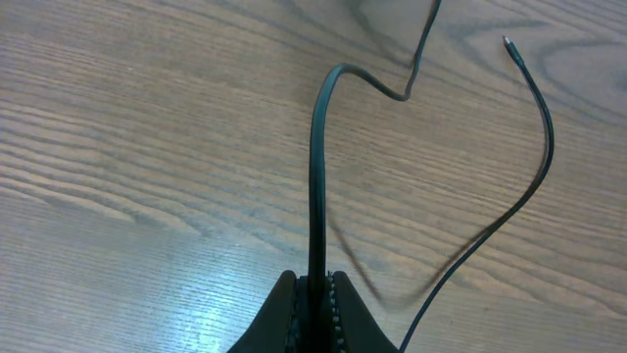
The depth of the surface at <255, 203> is 29.9 cm.
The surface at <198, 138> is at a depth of 29.6 cm.
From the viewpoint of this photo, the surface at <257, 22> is 30.4 cm away.
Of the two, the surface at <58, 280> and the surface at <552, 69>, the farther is the surface at <552, 69>.
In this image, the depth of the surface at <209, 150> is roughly 29.7 cm.
